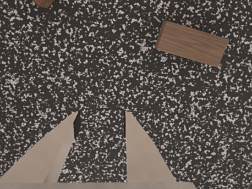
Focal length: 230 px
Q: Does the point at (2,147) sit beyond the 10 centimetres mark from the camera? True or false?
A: True.
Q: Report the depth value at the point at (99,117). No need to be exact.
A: About 27 centimetres.
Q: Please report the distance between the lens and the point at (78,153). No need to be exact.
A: About 28 centimetres.
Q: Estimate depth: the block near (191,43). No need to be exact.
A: About 22 centimetres.
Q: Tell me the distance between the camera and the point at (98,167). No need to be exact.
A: About 29 centimetres.
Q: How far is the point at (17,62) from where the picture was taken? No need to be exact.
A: About 24 centimetres.
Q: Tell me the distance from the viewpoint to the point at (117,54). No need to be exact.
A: About 24 centimetres.
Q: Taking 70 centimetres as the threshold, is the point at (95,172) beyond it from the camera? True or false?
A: False.
